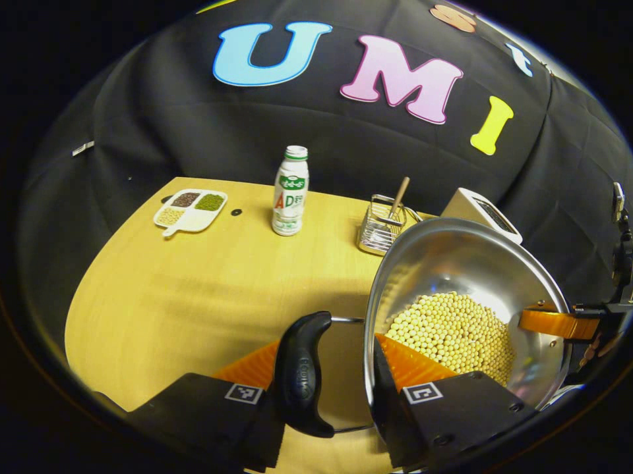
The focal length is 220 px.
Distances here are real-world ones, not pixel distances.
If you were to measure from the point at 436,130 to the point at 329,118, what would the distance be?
0.354 m

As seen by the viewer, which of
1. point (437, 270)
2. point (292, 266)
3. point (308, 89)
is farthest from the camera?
point (308, 89)

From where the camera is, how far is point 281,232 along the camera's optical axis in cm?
44.6

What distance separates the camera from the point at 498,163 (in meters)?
0.564

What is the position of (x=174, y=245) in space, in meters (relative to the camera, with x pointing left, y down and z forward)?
(0.299, 0.019, 0.370)

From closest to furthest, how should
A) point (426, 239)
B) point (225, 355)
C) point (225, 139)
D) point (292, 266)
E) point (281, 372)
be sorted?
point (281, 372)
point (426, 239)
point (225, 355)
point (292, 266)
point (225, 139)

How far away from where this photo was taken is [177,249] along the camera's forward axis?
36.6 centimetres

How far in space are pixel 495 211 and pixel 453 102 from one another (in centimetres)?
42.4

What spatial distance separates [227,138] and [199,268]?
0.463 meters

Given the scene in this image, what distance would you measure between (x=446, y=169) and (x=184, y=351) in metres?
0.908

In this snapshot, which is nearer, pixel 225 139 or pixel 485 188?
pixel 225 139

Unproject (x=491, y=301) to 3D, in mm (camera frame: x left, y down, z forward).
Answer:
(-223, 94, 189)

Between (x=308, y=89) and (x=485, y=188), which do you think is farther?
(x=485, y=188)

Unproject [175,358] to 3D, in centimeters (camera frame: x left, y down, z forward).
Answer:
(21.1, 19.7, 20.4)

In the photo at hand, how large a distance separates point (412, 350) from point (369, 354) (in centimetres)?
3.0

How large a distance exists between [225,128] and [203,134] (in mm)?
74

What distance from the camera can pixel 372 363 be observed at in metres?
0.083

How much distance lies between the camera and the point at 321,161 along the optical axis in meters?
0.636

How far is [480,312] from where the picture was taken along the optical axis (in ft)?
0.591

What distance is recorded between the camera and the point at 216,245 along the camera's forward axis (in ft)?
1.301

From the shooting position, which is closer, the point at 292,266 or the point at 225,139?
the point at 292,266

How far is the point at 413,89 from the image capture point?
43.3 centimetres

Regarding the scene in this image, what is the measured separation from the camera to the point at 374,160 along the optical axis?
62.3cm
